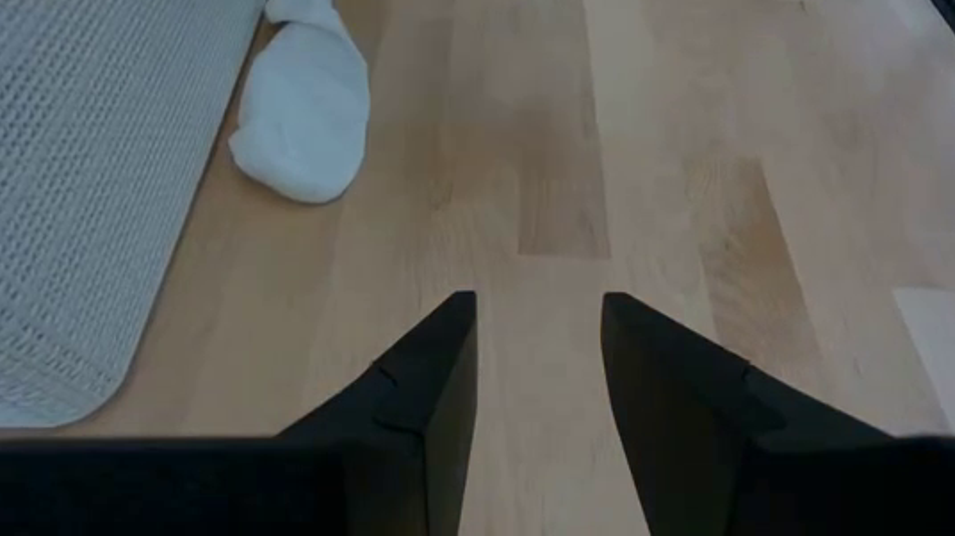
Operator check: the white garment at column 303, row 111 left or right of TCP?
left
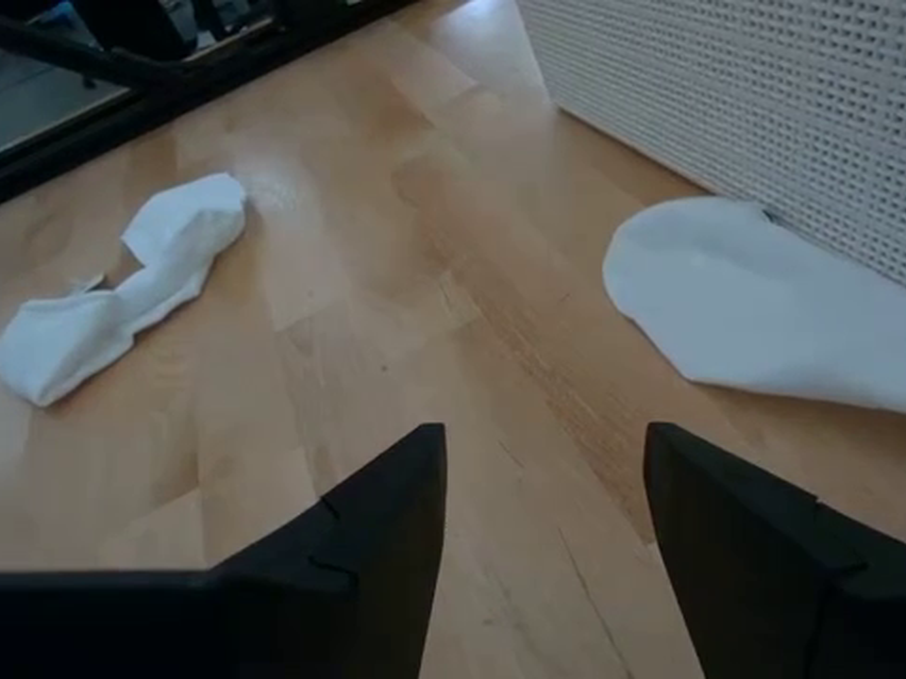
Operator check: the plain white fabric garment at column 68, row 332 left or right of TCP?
left
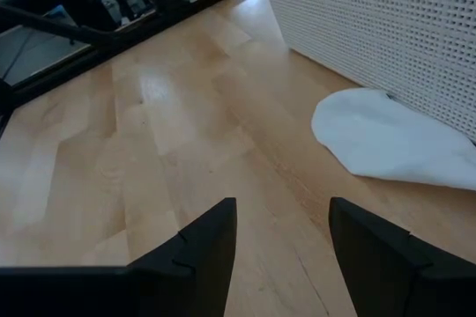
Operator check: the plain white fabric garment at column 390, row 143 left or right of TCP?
right
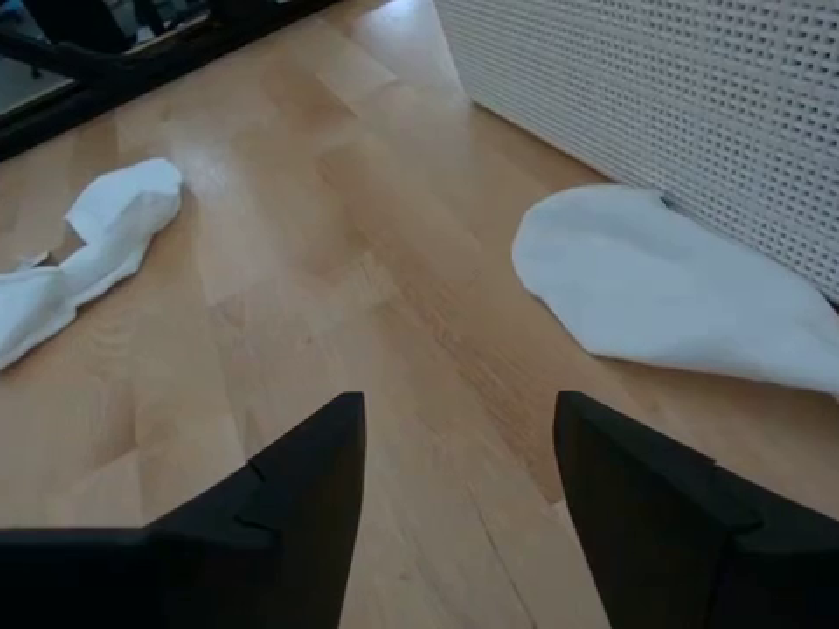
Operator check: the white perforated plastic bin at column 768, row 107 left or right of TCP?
right
